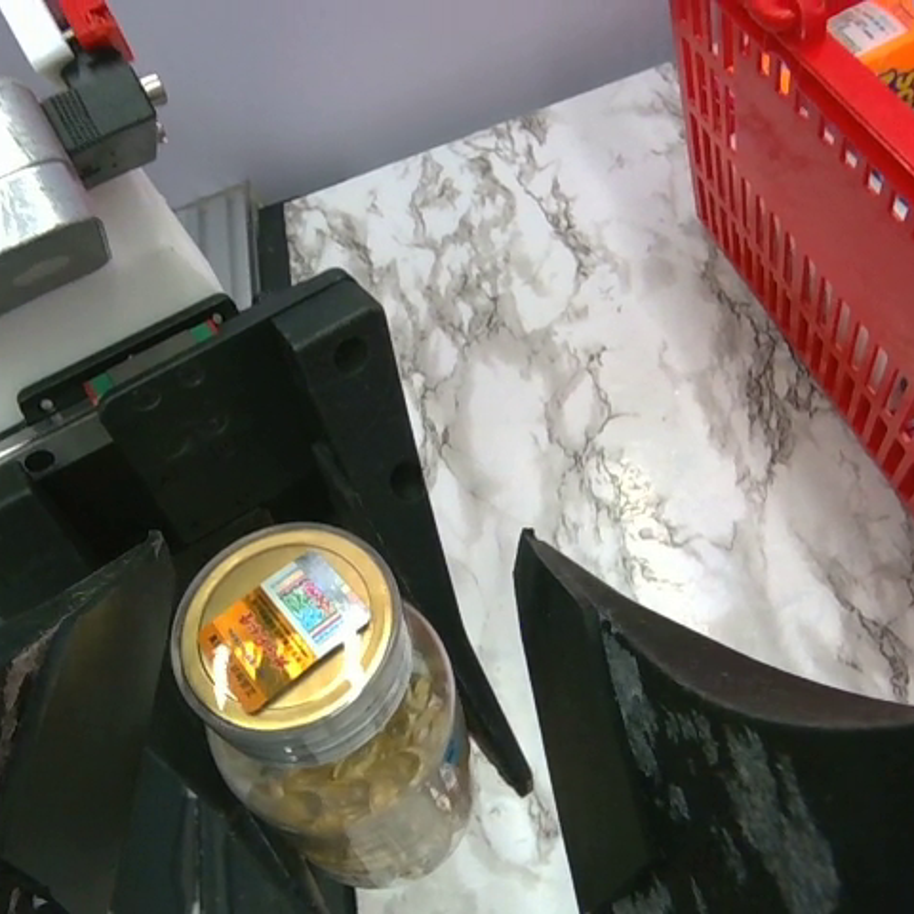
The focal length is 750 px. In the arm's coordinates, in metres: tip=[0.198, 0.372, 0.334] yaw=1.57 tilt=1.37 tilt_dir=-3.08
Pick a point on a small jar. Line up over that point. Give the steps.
Small jar: at (318, 684)
Spot straight below the gripper: (342, 559)
Offset right in the picture ≈ 0.004 m
Offset up in the picture ≈ -0.029 m
Picture right, in the arm's axes = (cos(yaw), sin(yaw)) = (cos(1.57), sin(1.57)) = (0.001, 1.000)
Picture up, in the arm's axes = (-sin(yaw), cos(yaw)) = (-1.000, 0.001)
Move = offset right × picture right + offset up × picture up = 0.004 × (0.001, 1.000) + (-0.029) × (-1.000, 0.001) = (0.029, 0.004) m
New position = tip + move = (0.198, 0.372) + (0.029, 0.004) = (0.227, 0.376) m
Distance to move = √(0.029² + 0.004²) = 0.029 m
Already lined up (within 0.02 m)? 0.029 ≥ 0.02, so no
